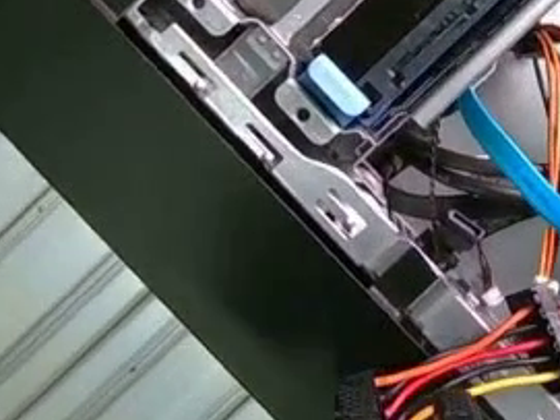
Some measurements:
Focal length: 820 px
Looking through the camera, the disk at (459,5) is about 19.0 cm away.
Looking through the camera, the spot at pixel (507,44) is about 19.6 cm away.
Looking through the camera, the spot at pixel (13,127) is about 18.6 cm away.
Looking through the camera, the spot at pixel (536,152) is about 33.6 cm away.
Looking through the camera, the spot at pixel (461,81) is about 19.8 cm away.
Looking through the camera, the spot at pixel (249,274) is about 18.6 cm away.
